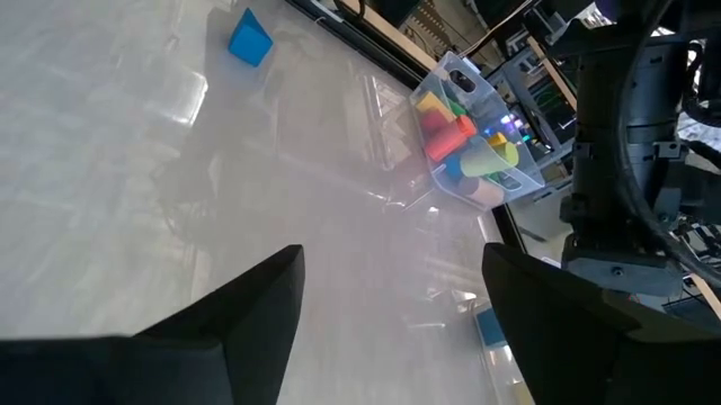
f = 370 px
Measured from the fingertips, the yellow block near (429, 102) is 42.6 cm away.
The fingertips would draw even with the blue block near (251, 43) after a forward move of 24.5 cm.
Seen from the wrist camera, the blue block near (251, 43) is offset from the fingertips by 10.4 cm to the left.
From the hand camera's perspective, the blue block near (251, 43) is offset from the gripper centerline by 7.4 cm up.
